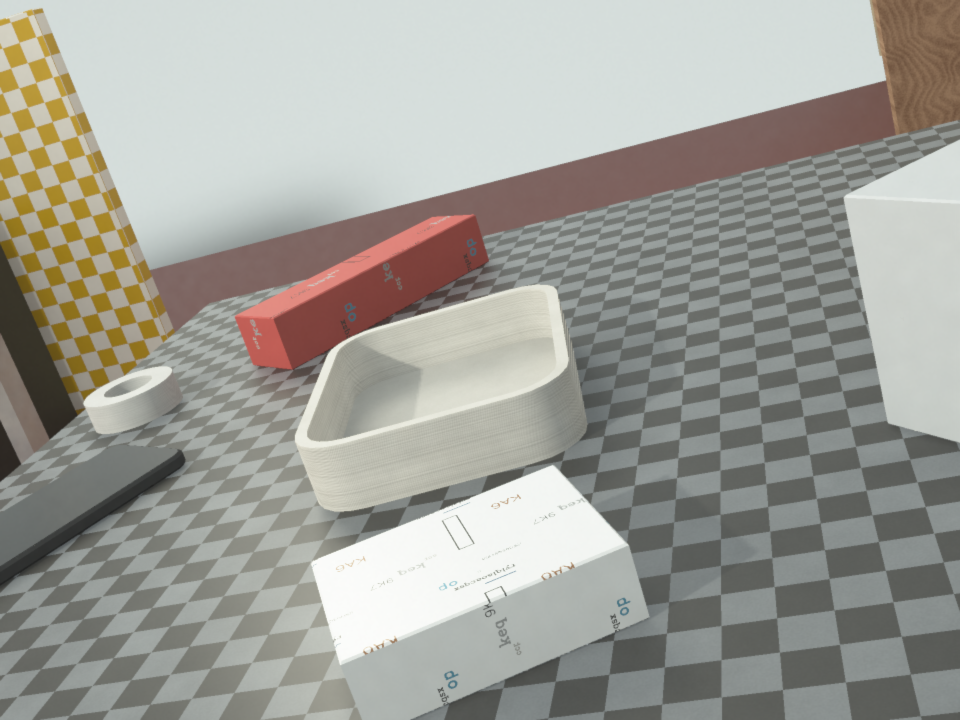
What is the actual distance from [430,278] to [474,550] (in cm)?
43.9

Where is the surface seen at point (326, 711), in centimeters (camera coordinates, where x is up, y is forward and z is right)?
(-11.4, 37.6, -5.0)

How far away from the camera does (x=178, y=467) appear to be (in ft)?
2.06

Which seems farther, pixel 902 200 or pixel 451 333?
pixel 451 333

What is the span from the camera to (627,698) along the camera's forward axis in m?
0.34

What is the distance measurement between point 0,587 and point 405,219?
15.192 feet

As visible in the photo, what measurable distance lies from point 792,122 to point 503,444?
442.8 centimetres

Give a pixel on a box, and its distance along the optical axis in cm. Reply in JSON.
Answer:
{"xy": [360, 291], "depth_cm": 76.8}

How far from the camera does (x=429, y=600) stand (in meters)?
0.36

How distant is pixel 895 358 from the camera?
0.42 metres

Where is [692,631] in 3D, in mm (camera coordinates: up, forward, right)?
(-84, 358, 65)

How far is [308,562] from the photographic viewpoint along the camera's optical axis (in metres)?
0.48

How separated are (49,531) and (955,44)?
167.1cm

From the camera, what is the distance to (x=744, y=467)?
0.45 metres

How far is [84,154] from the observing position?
3343 mm

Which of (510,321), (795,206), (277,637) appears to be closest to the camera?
(277,637)

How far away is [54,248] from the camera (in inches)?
136.99

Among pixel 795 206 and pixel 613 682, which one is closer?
pixel 613 682
